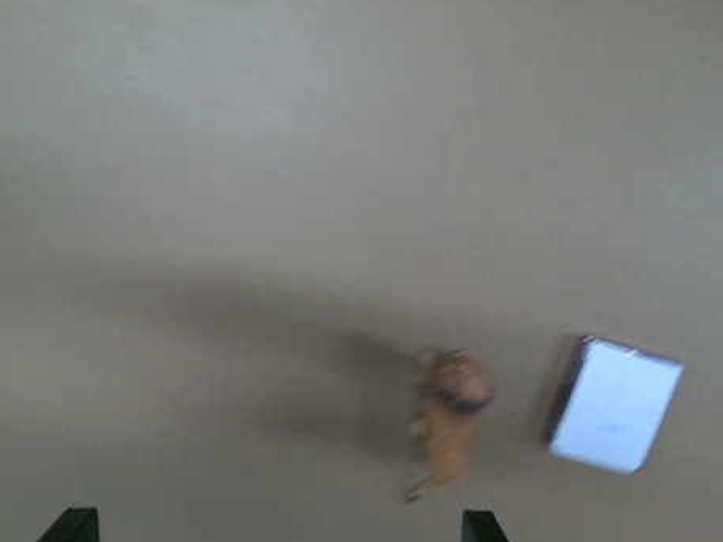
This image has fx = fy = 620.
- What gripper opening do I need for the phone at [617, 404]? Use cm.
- approximately 8.0 cm
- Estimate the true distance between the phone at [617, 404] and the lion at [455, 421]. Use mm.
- approximately 133 mm
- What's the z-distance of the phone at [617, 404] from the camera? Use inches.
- approximately 17.3 in
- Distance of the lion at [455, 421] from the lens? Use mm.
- approximately 396 mm
